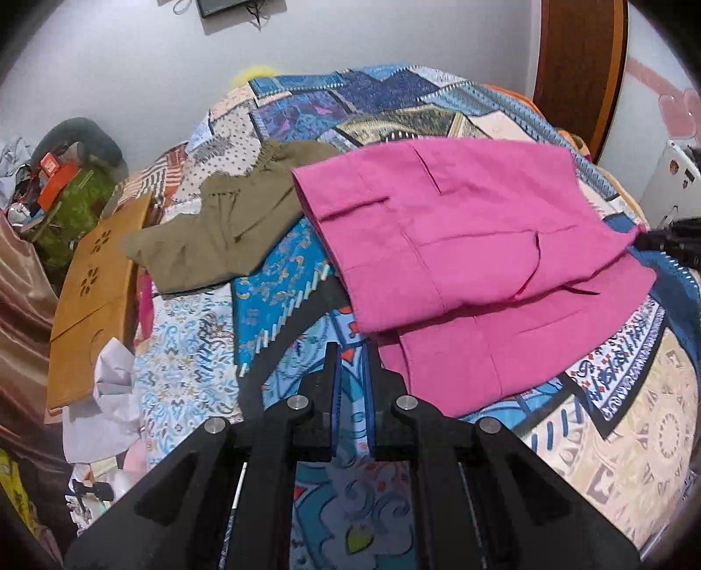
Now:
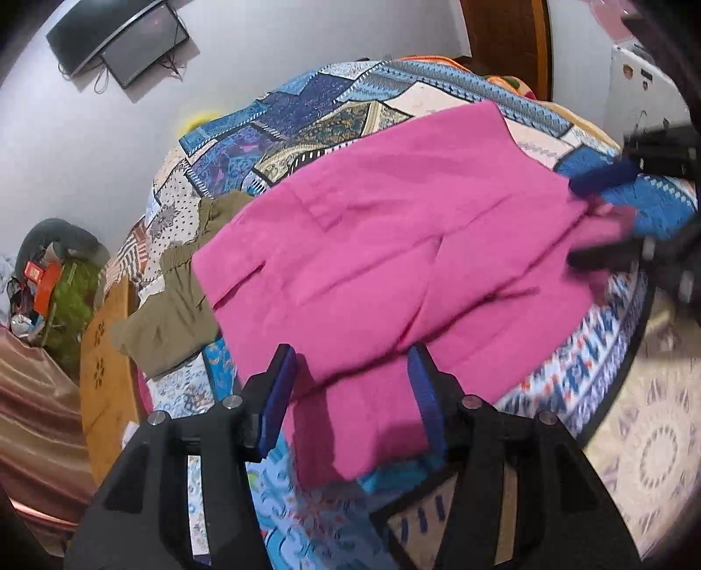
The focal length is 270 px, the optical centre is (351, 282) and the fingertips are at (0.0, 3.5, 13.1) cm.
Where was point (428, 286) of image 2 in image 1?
[539, 262]
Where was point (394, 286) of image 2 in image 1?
[515, 255]
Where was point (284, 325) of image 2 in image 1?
[409, 254]
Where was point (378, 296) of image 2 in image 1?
[504, 258]
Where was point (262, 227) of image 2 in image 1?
[379, 170]
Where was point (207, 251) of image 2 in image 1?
[314, 170]
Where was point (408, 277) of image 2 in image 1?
[522, 250]
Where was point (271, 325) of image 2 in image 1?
[393, 251]
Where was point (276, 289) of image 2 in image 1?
[403, 221]
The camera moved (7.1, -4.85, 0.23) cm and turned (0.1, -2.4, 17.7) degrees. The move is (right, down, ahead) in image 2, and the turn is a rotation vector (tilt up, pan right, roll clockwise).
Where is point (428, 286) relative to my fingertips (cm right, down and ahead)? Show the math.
Match in image 1: (539, 262)
Lens distortion: too large to triangulate
Depth by eye ≈ 12.6 cm
Right of the camera = (x − centre x) × depth ÷ focal length = (428 − 351) × 12.6 ÷ 270 = 3.6 cm
Down from the camera = (y − centre y) × depth ÷ focal length = (286 − 282) × 12.6 ÷ 270 = 0.2 cm
Offset = (right, down, depth) − fingertips = (3.6, 0.2, 12.6) − (0.0, 3.5, 13.1) = (3.6, -3.3, -0.5) cm
Between the fingers? no
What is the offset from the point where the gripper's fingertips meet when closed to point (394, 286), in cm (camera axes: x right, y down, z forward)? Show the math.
Match in image 1: (515, 255)
Lens distortion: too large to triangulate
Depth by eye ≈ 13.3 cm
Right of the camera = (x − centre x) × depth ÷ focal length = (394 − 351) × 13.3 ÷ 270 = 2.1 cm
Down from the camera = (y − centre y) × depth ÷ focal length = (286 − 282) × 13.3 ÷ 270 = 0.2 cm
Offset = (right, down, depth) − fingertips = (2.1, 0.2, 13.3) − (0.0, 3.5, 13.1) = (2.1, -3.3, 0.2) cm
Between the fingers? no
